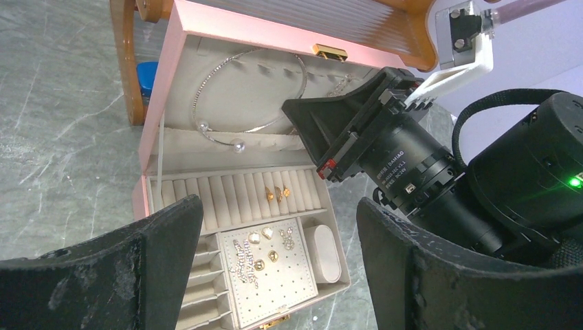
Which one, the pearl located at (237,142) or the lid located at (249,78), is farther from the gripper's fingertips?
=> pearl
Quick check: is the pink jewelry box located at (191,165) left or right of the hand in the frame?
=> left
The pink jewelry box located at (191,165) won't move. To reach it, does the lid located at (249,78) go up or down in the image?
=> down
